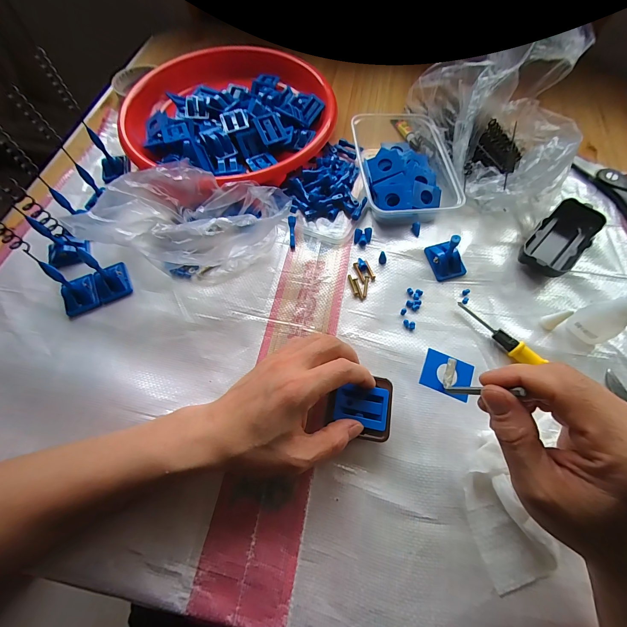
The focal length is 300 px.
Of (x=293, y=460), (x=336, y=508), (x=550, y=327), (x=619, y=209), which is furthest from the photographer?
(x=619, y=209)

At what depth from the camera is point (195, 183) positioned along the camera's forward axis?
347mm

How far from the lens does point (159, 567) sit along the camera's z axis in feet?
0.76

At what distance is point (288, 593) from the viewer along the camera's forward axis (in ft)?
0.73

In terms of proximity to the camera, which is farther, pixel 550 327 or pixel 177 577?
pixel 550 327

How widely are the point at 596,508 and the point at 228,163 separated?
0.46 m

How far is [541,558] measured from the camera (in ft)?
0.74

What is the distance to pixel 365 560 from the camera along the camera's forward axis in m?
0.23

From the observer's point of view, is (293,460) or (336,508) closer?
(293,460)

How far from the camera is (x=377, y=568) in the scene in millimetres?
228

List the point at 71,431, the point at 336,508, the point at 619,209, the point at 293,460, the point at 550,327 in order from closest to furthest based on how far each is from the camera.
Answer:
1. the point at 293,460
2. the point at 336,508
3. the point at 71,431
4. the point at 550,327
5. the point at 619,209

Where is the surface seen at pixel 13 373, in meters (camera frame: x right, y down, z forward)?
(-0.304, 0.060, 0.303)

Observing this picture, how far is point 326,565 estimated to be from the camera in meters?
0.23

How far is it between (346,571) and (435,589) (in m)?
0.07

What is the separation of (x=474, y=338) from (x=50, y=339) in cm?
44.3

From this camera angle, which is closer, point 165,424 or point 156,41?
point 165,424

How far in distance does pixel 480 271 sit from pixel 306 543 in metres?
0.32

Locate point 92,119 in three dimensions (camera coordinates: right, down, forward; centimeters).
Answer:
(-35.3, -31.0, 47.8)

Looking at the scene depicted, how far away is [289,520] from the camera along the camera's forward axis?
0.24 m

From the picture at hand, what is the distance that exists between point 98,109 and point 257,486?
2.006 ft

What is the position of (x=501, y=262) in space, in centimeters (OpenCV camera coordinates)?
(21.6, -5.9, 34.4)

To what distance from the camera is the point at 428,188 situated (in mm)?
374

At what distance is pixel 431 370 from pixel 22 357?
398 mm
